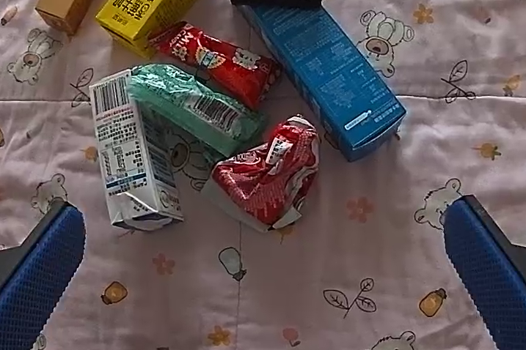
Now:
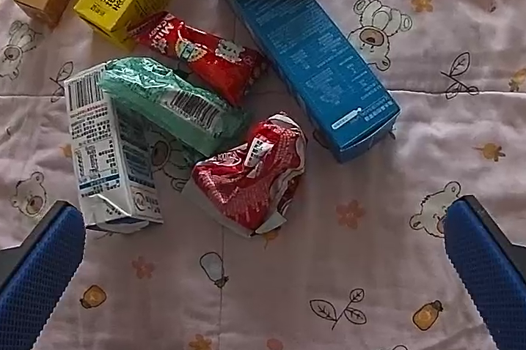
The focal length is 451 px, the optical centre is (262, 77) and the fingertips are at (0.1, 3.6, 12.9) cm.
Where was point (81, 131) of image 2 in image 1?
[107, 133]
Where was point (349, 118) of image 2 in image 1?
[360, 120]
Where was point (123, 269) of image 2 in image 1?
[144, 266]
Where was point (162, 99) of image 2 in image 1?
[185, 103]
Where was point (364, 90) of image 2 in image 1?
[374, 94]
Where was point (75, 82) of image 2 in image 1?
[100, 87]
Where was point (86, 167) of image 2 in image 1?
[114, 167]
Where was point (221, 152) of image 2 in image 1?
[240, 152]
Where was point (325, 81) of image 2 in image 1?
[338, 87]
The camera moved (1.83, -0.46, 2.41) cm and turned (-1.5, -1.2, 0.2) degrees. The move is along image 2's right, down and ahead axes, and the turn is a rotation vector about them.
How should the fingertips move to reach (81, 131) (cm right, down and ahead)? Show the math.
In image 1: (107, 133)
Lens distortion: too large to triangulate
Estimated depth ≈ 28.8 cm
Right of the camera ≈ -12.3 cm
Down from the camera ≈ 3.7 cm
Offset = (right, down, depth) - fingertips = (-12.3, 3.7, 28.8) - (0.1, 3.6, 12.9) = (-12.4, 0.1, 15.9) cm
If I closed now, would that point be between the fingertips? no
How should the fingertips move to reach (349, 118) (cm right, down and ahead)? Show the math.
In image 1: (360, 120)
Lens distortion: small
Corrected for the turn = (360, 120) rotated by (1.5, 1.2, -0.2) degrees = (370, 108)
Parallax in x = 370 - 349 = 21 px
Pixels from centre = 370 - 262 = 108 px
Depth = (focal length * move right - pixels from centre * move ahead) / parallax = (451 * 1.83 - 108 * 2.41) / 21 = (825.33 - 260.28) / 21 = 565.05 / 21 = 26.9 cm
Right of the camera = (x - centre x) * depth / focal length = (349 - 262) * 26.9 / 451 = 5.2 cm
Down from the camera = (y - centre y) * depth / focal length = (118 - 77) * 26.9 / 451 = 2.4 cm
Offset = (right, down, depth) - fingertips = (5.2, 2.4, 26.9) - (0.1, 3.6, 12.9) = (5.1, -1.2, 14.0) cm
If I closed now, would that point be between the fingertips? no
